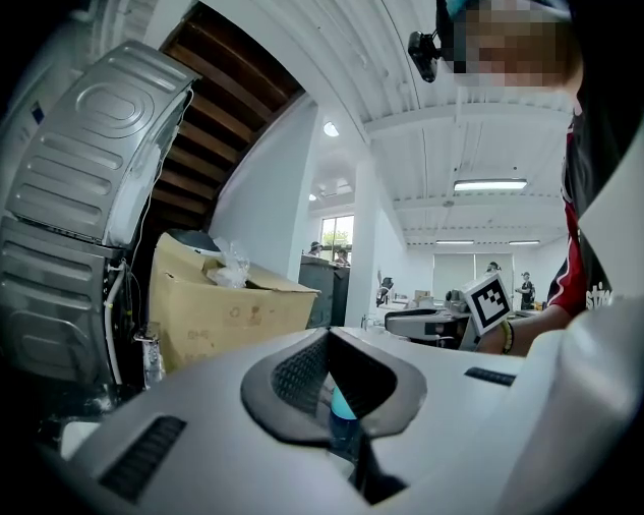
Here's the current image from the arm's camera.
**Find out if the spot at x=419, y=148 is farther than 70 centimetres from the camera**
Yes

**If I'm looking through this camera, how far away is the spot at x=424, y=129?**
132.0 centimetres

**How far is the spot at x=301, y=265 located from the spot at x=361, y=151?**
155.6 centimetres

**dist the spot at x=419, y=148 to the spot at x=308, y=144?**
168.7 centimetres

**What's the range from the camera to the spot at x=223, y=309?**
35.6 centimetres

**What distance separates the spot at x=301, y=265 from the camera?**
112.9 centimetres

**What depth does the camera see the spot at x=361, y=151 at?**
160.1 centimetres

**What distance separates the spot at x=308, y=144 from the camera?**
99.9 centimetres

